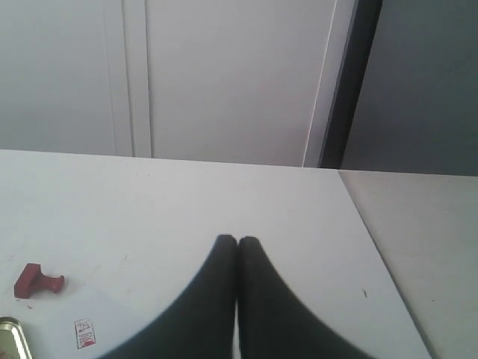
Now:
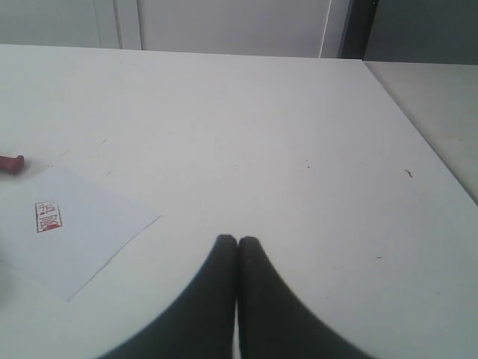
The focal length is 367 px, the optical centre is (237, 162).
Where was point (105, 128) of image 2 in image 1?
[126, 244]
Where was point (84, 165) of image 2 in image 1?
[110, 283]
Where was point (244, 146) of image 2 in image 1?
hidden
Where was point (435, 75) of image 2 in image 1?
[397, 185]
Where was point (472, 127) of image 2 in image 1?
[421, 243]
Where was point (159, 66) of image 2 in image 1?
[168, 177]
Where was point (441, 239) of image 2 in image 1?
[383, 357]
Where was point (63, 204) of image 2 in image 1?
[96, 322]
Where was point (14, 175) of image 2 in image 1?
[57, 294]
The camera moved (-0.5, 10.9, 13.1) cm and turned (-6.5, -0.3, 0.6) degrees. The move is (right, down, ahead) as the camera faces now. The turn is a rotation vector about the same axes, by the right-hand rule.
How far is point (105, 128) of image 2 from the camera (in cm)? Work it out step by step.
In image 1: (126, 244)
Lens distortion: small
With the camera's turn undone = (126, 244) rotated by (6.5, 0.3, -0.6) degrees = (131, 202)
Disparity in y = 202 - 128 = 74 px
Pixels from centre = 202 - 162 = 40 px
Depth = (focal length · move down - pixels from centre · move ahead) / disparity = (367 · 10.9 - 40 · 13.1) / 74 = (4000.3 - 524) / 74 = 3476.3 / 74 = 47.0 cm
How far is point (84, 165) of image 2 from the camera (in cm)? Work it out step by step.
In image 1: (110, 283)
Lens distortion: small
With the camera's turn undone = (110, 283) rotated by (6.5, 0.3, -0.6) degrees = (117, 239)
Disparity in y = 239 - 165 = 74 px
Pixels from centre = 239 - 162 = 77 px
Depth = (focal length · move down - pixels from centre · move ahead) / disparity = (367 · 10.9 - 77 · 13.1) / 74 = (4000.3 - 1008.7) / 74 = 2991.6 / 74 = 40.4 cm
